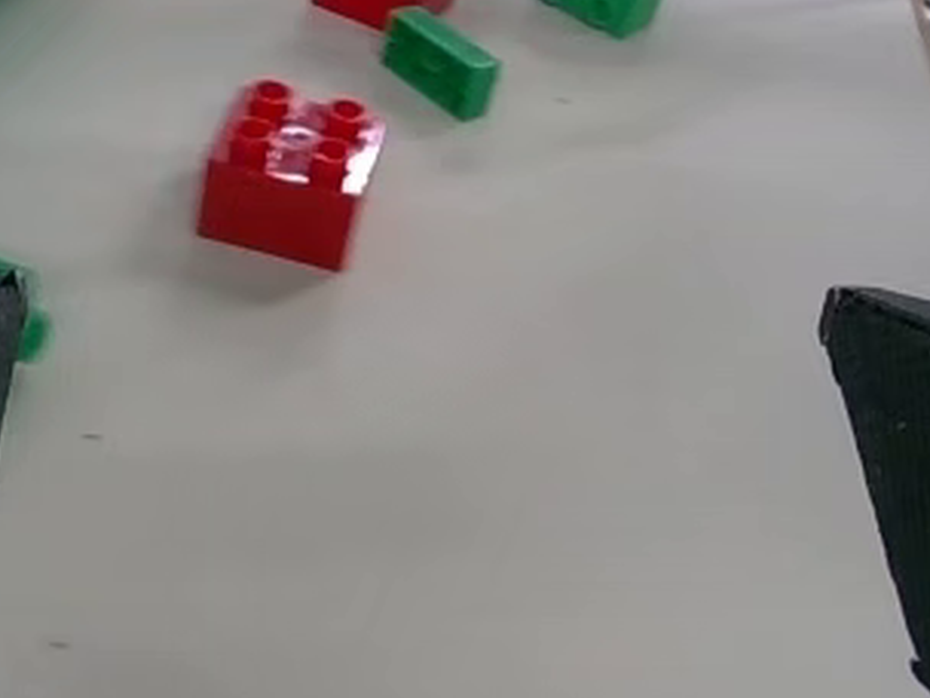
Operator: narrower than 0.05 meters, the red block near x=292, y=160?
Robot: Yes
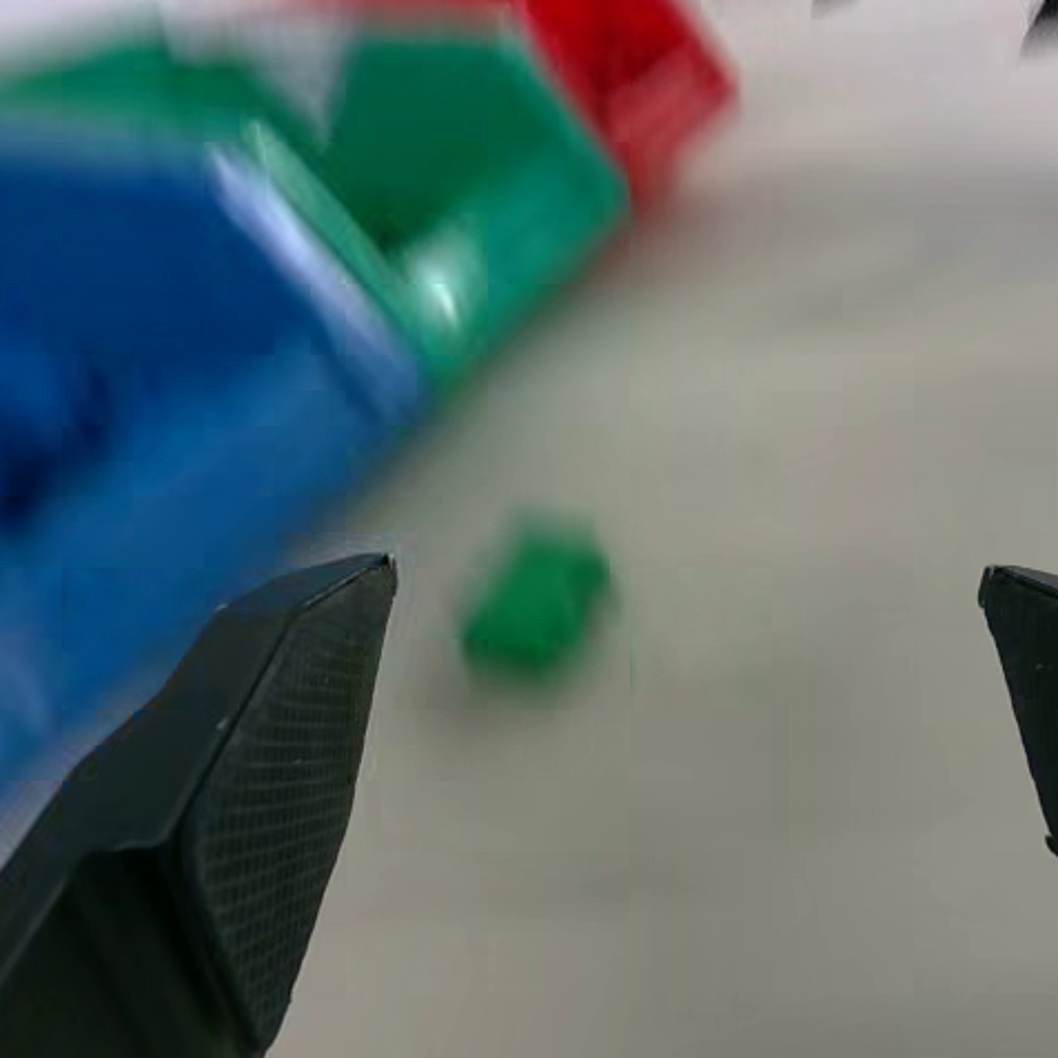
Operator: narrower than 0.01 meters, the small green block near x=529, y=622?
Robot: No
